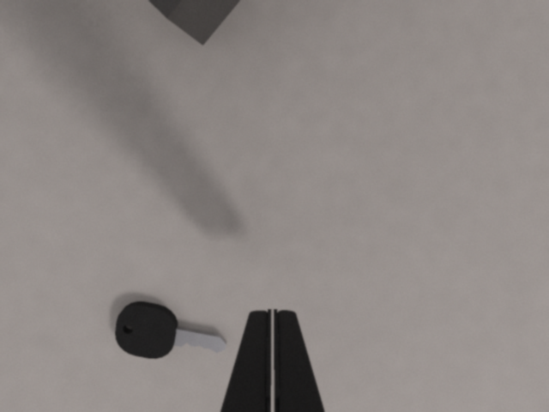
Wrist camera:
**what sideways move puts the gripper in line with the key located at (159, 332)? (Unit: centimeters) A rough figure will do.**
Left by 4cm

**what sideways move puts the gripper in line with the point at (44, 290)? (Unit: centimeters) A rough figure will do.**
Left by 9cm

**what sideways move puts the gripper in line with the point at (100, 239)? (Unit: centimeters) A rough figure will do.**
Left by 6cm

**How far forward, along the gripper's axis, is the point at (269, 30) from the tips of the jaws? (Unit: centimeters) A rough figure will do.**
2cm

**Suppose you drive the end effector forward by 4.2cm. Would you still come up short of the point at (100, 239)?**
No

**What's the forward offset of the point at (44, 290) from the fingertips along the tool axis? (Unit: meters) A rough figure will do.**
0.02m

